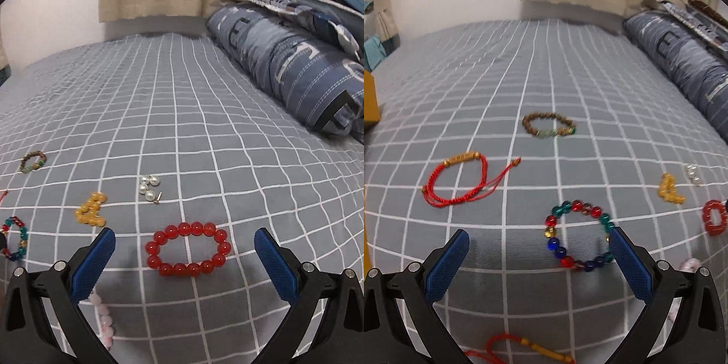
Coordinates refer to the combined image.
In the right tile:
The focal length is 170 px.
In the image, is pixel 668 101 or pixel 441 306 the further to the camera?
pixel 668 101

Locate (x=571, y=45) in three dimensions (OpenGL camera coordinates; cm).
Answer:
(10.3, 52.0, -49.9)

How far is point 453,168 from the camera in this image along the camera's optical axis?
6.40 inches

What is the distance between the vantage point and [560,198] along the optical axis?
15.6 cm

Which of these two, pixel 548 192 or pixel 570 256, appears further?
pixel 548 192

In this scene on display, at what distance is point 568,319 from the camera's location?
0.332 ft

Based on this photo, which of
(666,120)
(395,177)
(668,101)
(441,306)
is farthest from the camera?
(668,101)

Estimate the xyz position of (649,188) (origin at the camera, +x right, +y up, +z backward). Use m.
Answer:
(0.120, -0.007, -0.173)

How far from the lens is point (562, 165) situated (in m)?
0.18

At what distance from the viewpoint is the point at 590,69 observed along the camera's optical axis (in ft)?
1.24

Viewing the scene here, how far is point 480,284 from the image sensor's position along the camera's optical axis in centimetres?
10.9

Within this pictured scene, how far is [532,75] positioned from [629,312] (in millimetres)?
407

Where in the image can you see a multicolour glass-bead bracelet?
[578,236]

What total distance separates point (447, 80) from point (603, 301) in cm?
46.6

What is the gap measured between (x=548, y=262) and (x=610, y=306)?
0.07 m

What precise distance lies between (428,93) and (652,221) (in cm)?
43.4

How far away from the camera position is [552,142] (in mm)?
196

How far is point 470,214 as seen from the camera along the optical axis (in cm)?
13.8
